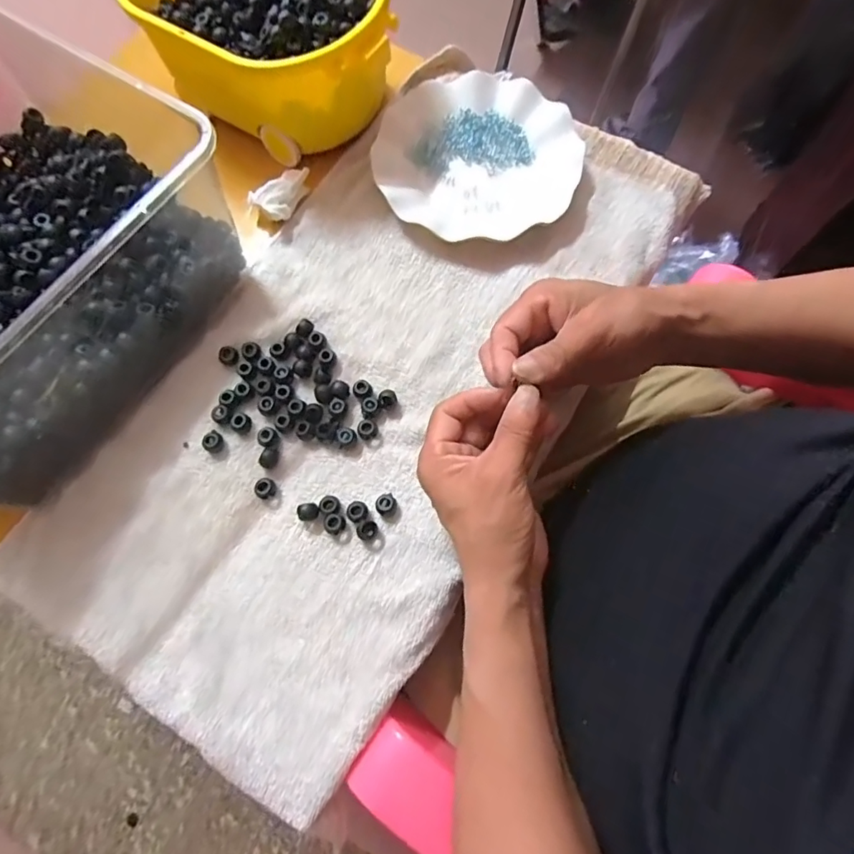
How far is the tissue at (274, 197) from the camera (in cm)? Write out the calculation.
Endpoints: (250, 205), (309, 170)
Real span ≈ 6.2 cm
Span in pixels = √((309 − 250)² + (205 − 170)²) = 69 px
Focal length ≈ 500 px
Distance = focal length × real span ÷ span in pixels = 500 × 6.2 ÷ 69 = 44.9 cm
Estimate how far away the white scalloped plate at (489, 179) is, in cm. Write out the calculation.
Endpoints: (370, 156), (584, 156)
Real span ≈ 19.8 cm
Span in pixels = 584 − 370 = 214 px
Distance = focal length × real span ÷ span in pixels = 500 × 19.8 ÷ 214 = 46.3 cm
